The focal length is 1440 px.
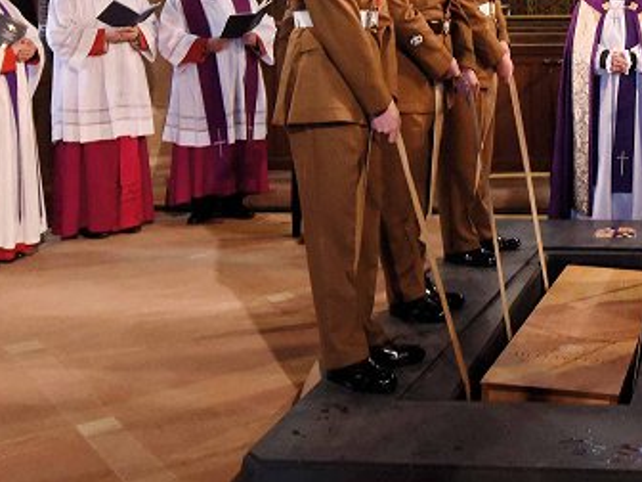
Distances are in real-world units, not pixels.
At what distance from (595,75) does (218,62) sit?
90.8 inches

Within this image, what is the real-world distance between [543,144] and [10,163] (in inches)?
158

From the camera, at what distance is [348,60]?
13.4 ft

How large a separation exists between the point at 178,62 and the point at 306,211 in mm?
4534

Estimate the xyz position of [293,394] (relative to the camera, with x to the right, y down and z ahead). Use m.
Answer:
(-0.09, 0.50, 4.69)

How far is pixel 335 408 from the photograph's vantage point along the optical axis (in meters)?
3.78

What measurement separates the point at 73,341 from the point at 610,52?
348 centimetres

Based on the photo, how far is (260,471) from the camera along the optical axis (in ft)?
11.1

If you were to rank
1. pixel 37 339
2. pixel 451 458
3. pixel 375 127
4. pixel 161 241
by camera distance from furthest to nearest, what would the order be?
pixel 161 241, pixel 37 339, pixel 375 127, pixel 451 458

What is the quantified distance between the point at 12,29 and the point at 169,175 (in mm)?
2643

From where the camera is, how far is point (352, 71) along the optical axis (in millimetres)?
4097

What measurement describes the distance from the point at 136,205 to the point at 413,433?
508 centimetres

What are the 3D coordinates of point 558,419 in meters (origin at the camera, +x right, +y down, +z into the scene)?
(0.59, 0.45, 3.62)

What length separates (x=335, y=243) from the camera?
4.14 meters

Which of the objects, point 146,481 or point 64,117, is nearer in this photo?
point 146,481

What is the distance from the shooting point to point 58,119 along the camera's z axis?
8090 millimetres

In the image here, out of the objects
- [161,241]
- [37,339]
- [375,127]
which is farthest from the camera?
[161,241]

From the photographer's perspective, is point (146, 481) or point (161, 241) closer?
point (146, 481)

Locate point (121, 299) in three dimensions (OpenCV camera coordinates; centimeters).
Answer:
(-87, 25, 634)

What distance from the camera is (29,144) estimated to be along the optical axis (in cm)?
736

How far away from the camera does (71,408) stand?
179 inches

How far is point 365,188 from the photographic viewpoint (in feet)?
14.1

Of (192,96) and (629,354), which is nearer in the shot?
(629,354)
